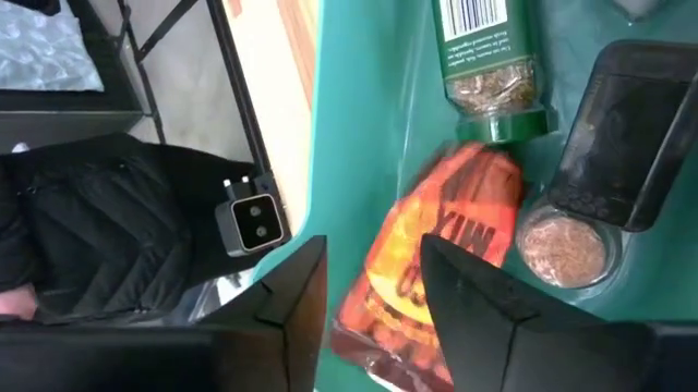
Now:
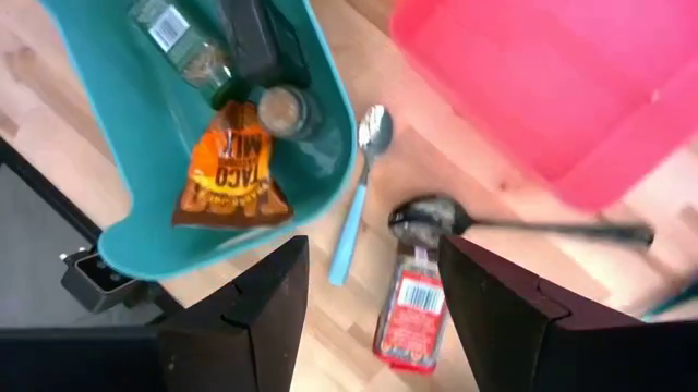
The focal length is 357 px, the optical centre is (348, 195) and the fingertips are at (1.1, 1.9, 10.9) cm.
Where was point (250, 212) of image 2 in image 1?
[424, 361]
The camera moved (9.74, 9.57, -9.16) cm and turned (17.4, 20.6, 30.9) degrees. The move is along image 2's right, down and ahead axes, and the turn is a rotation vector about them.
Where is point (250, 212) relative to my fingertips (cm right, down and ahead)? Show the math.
Match in image 1: (424, 361)
Lens distortion: small
Without the rotation = (424, 361) rotated by (-17.4, -20.6, -30.9) degrees = (417, 457)
Parallax in y = 457 - 212 = 245 px
Pixels from centre = 457 - 195 = 262 px
Depth = (focal length * move down - pixels from centre * move ahead) / parallax = (357 * 9.57 - 262 * (-9.16)) / 245 = (3416.49 - (-2399.92)) / 245 = 5816.41 / 245 = 23.7 cm
Right of the camera = (x - centre x) * depth / focal length = (250 - 348) * 23.7 / 357 = -6.5 cm
Down from the camera = (y - centre y) * depth / focal length = (212 - 195) * 23.7 / 357 = 1.1 cm
Offset = (right, down, depth) - fingertips = (-6.5, 1.1, 23.7) - (1.1, 1.9, 10.9) = (-7.6, -0.8, 12.8) cm
Between the fingers? no
